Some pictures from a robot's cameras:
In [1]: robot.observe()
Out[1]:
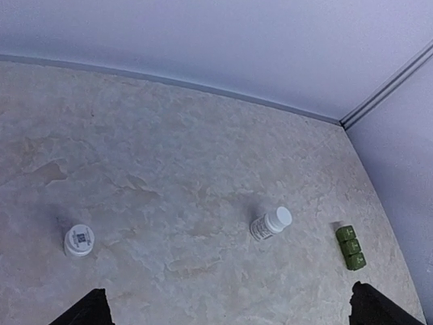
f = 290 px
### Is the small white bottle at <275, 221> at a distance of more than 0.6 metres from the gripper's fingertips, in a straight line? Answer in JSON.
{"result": false}

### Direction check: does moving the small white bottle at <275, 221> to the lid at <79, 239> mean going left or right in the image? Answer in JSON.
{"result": "left"}

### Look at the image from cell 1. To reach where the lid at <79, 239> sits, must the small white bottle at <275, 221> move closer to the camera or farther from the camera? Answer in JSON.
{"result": "closer"}

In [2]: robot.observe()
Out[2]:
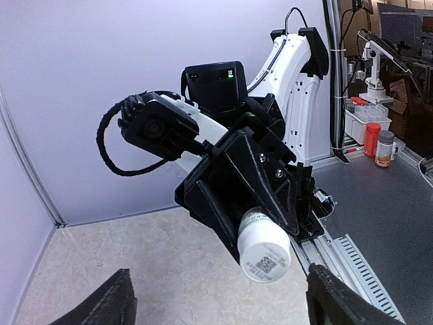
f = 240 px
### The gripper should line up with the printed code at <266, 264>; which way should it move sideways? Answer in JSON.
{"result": "right"}

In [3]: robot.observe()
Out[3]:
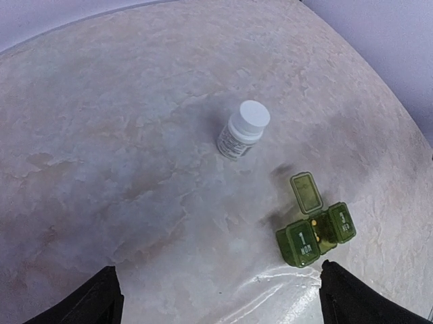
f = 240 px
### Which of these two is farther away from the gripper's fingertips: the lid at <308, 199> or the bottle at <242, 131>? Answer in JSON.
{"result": "lid"}

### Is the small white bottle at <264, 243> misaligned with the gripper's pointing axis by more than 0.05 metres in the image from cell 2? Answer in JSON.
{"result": false}

